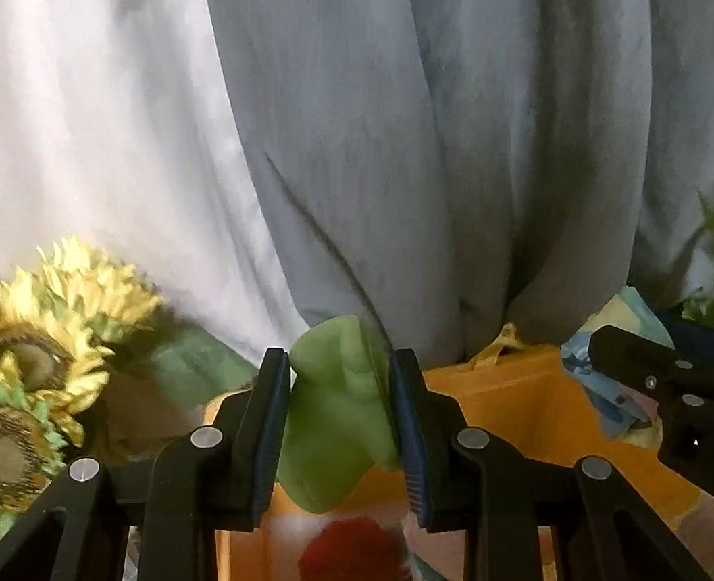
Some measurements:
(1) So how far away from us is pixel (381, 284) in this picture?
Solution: roughly 32.0 centimetres
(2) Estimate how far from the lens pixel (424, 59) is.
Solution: roughly 24.9 centimetres
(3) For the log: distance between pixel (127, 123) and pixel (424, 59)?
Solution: roughly 20.3 centimetres
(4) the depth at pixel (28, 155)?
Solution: roughly 23.5 centimetres
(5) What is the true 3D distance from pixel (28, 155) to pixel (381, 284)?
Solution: roughly 30.2 centimetres
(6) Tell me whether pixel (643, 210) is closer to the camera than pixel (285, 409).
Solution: no
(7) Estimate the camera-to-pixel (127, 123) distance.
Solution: roughly 21.9 centimetres
